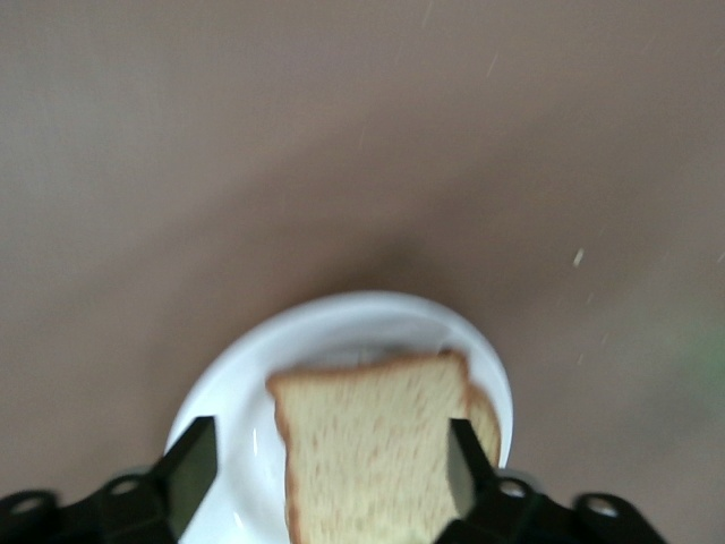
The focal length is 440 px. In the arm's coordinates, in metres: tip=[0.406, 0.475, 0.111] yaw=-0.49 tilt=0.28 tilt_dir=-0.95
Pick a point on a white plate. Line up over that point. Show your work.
White plate: pixel (343, 329)
Spot straight below the gripper: (304, 341)
Offset right in the image ≈ 0.023 m
Offset up in the image ≈ 0.006 m
Image right, in the arm's axes = (cos(yaw), sin(yaw)) = (cos(-0.49), sin(-0.49)) = (0.882, -0.471)
Image up, in the arm's axes = (-sin(yaw), cos(yaw)) = (0.471, 0.882)
Move = offset right * image right + offset up * image up = 0.023 * (0.882, -0.471) + 0.006 * (0.471, 0.882) = (0.023, -0.006) m
Target = tip + move = (0.406, 0.475) + (0.023, -0.006) = (0.429, 0.469) m
Distance to move = sqrt(0.023^2 + (-0.006)^2) = 0.024 m
Already lined up (within 0.02 m)? 0.024 >= 0.02, so no
